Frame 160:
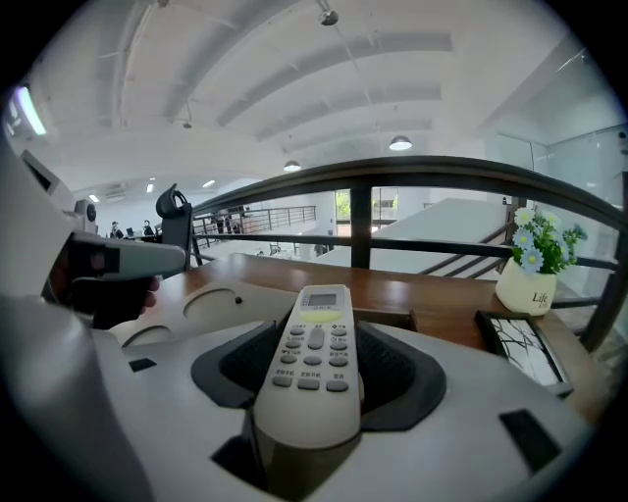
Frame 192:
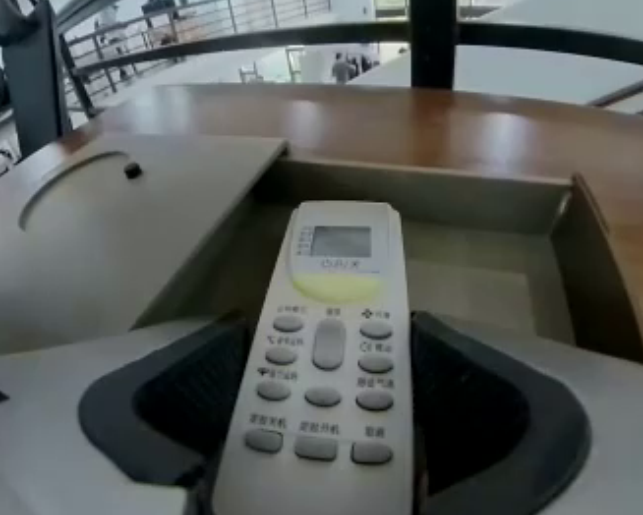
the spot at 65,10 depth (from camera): 54 cm.
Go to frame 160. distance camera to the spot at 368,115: 318 cm.
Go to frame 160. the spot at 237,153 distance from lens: 397 cm.
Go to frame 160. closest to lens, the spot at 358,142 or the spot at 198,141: The spot at 198,141.
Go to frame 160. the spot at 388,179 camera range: 34 cm.
